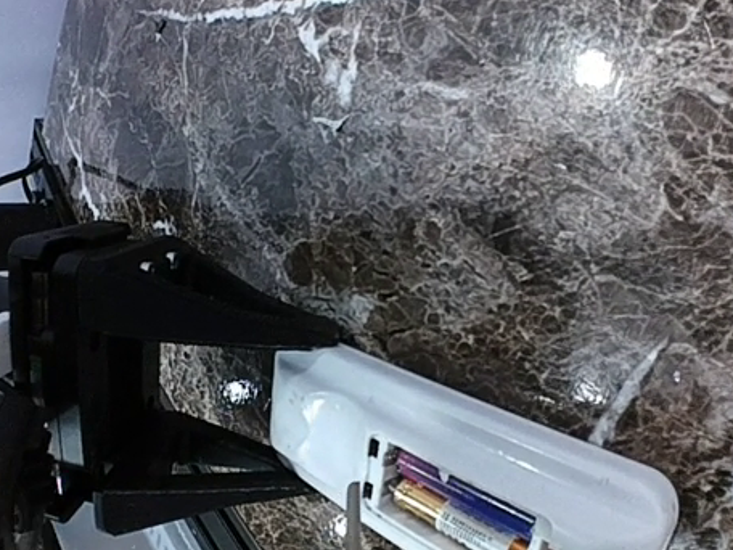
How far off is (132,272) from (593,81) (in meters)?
0.132

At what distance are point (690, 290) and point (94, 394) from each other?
16.7cm

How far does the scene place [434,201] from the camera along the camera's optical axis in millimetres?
151

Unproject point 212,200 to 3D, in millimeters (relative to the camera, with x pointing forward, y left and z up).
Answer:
(241, 69, 34)

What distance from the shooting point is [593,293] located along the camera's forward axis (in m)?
0.119

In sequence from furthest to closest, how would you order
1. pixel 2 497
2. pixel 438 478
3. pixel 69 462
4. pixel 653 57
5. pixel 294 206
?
pixel 294 206 → pixel 69 462 → pixel 438 478 → pixel 653 57 → pixel 2 497

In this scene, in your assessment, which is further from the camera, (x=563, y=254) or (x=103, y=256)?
(x=103, y=256)

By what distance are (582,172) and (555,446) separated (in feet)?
0.203

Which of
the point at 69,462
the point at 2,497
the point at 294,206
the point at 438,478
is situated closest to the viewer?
the point at 2,497

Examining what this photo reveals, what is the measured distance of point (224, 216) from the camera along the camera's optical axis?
0.764ft

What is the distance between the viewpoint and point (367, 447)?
0.462 feet

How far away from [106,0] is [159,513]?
15.24 inches

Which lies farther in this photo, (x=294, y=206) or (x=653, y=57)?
(x=294, y=206)

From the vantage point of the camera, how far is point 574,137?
120mm

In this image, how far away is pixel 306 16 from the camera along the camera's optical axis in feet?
0.619

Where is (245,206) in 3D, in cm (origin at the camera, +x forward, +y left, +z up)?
(22.1, 5.0, 2.8)

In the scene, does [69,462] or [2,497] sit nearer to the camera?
[2,497]

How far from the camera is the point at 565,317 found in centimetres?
12.4

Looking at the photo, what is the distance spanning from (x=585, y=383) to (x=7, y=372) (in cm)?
16.7

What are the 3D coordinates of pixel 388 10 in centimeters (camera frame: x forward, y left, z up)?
(16.0, -0.7, 8.3)

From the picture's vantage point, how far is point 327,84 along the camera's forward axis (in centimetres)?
18.2

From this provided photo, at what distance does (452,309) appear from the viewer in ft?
0.486

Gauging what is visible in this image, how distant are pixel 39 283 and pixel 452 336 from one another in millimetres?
122
